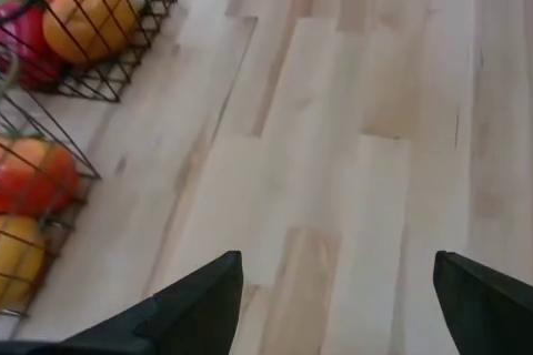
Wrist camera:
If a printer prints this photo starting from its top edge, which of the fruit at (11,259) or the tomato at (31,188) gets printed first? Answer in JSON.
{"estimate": "the tomato"}
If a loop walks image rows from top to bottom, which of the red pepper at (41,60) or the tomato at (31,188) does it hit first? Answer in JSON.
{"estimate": "the red pepper"}
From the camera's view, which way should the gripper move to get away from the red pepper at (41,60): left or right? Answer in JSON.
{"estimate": "right"}
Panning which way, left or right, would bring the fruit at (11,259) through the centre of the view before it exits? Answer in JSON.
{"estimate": "left"}
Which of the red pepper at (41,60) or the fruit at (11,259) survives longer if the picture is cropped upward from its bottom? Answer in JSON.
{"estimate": "the red pepper"}
